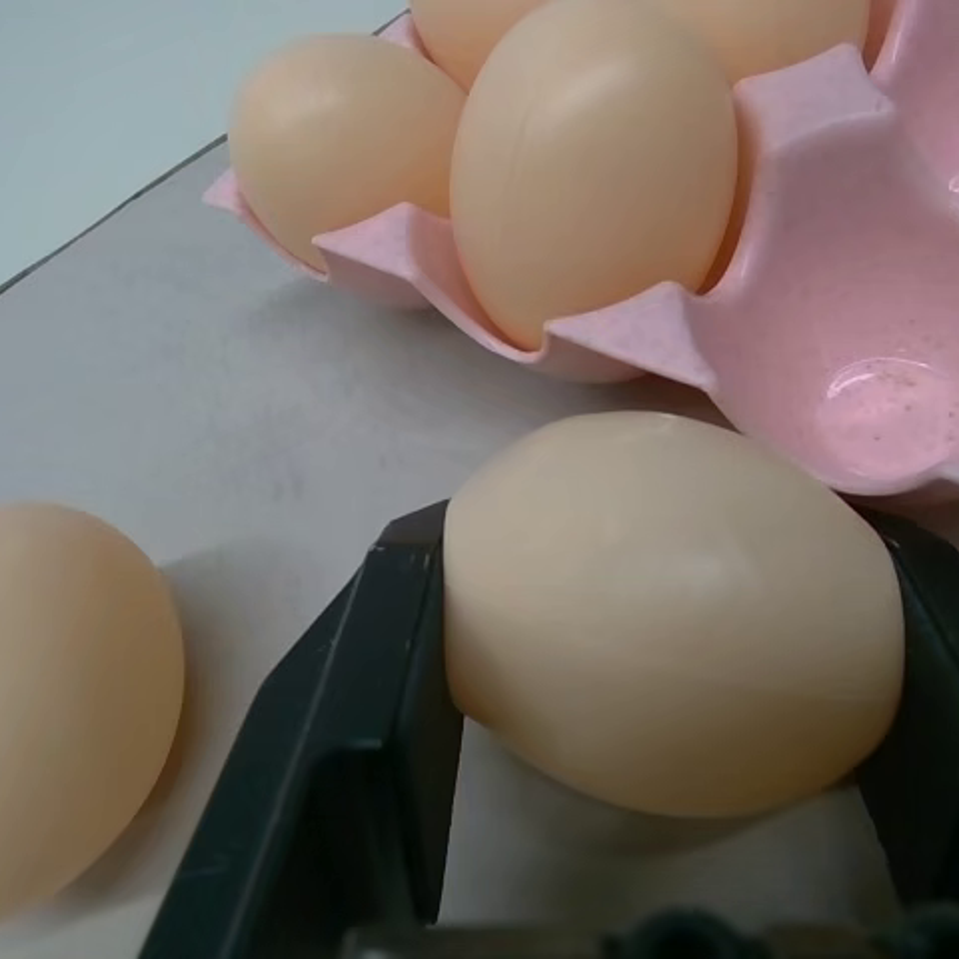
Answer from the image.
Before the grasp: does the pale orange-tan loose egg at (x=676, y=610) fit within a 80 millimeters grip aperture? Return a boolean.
true

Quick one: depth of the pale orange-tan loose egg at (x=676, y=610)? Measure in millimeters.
64 millimeters

